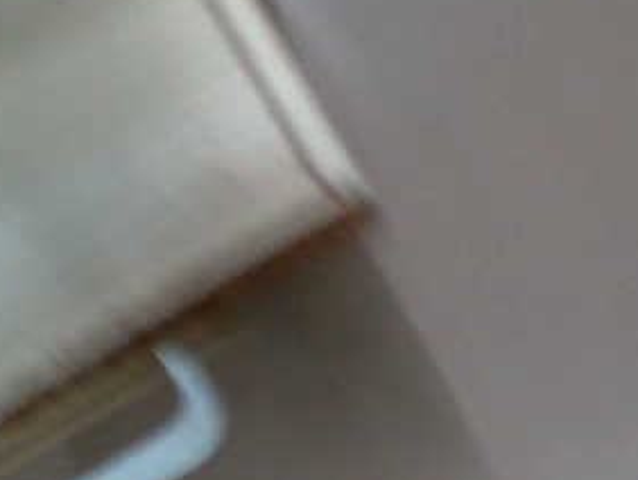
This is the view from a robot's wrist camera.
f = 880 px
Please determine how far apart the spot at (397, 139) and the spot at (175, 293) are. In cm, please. ~19.8cm.
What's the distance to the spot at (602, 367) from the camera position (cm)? ~40.3cm.
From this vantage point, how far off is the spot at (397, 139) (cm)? ~43.7cm.
